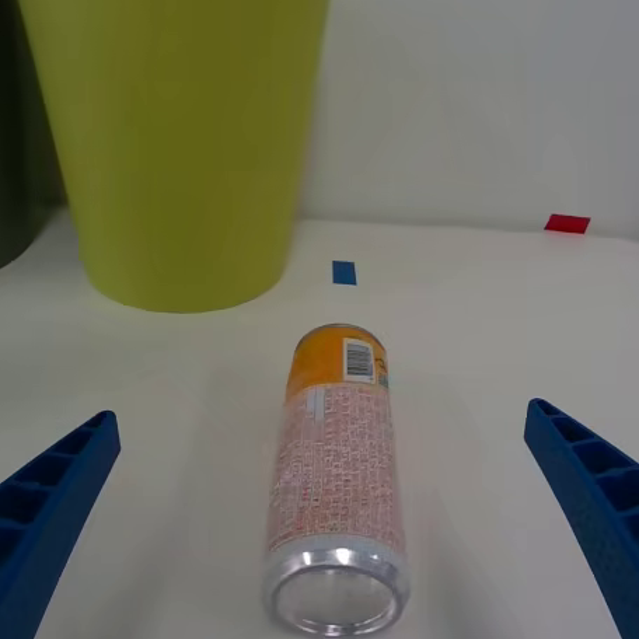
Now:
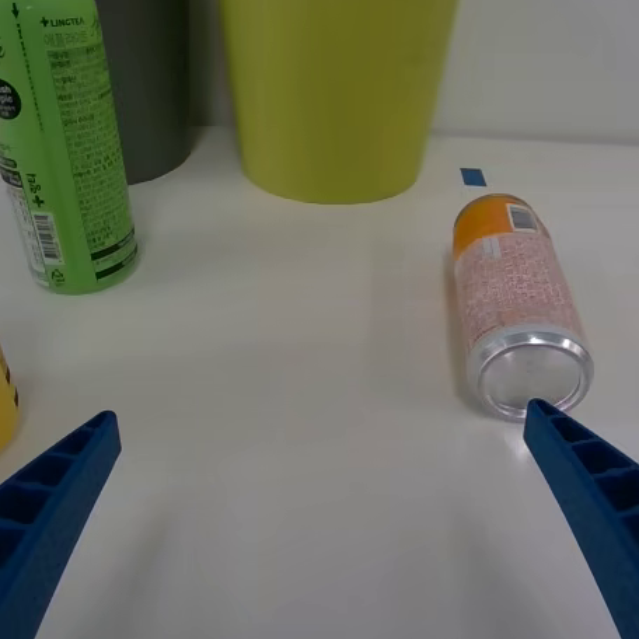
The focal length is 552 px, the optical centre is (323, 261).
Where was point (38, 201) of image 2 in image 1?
out of view
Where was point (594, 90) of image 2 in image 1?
[475, 175]
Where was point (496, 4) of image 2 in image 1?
[370, 89]
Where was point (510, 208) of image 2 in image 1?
[347, 345]
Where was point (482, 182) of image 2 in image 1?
[353, 280]
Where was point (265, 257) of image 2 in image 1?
[78, 391]
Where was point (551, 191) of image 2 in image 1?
[424, 290]
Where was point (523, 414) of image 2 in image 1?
[334, 630]
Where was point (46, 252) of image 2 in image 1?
out of view
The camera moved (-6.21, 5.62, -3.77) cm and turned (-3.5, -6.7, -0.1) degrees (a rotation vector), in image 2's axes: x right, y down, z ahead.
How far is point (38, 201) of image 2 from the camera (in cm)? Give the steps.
Same point in image 1: out of view, so can't triangulate
Depth ~ 28.4 cm
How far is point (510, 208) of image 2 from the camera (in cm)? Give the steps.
Same point in image 1: (347, 345)
Lens distortion: small
Without the rotation = (347, 345) rotated by (3.5, 6.7, 0.1) degrees = (412, 312)
Disparity in y = 312 - 208 = 104 px
Pixels from centre = 312 - 261 = 51 px
Depth = (focal length * move down - pixels from centre * move ahead) / disparity = (552 * 5.62 - 51 * (-3.77)) / 104 = (3102.24 - (-192.27)) / 104 = 3294.51 / 104 = 31.7 cm
